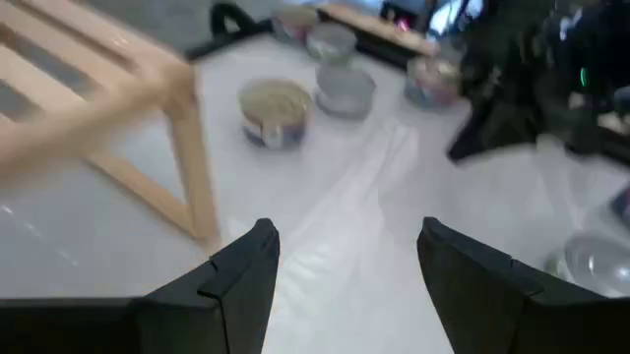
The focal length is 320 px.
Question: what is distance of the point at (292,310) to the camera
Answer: 0.258 m.

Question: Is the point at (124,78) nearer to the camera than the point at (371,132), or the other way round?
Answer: The point at (124,78).

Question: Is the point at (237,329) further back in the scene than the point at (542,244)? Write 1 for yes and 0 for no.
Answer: 0

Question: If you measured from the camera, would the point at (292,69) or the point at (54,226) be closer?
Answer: The point at (54,226).

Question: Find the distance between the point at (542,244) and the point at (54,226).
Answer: 0.480 m.

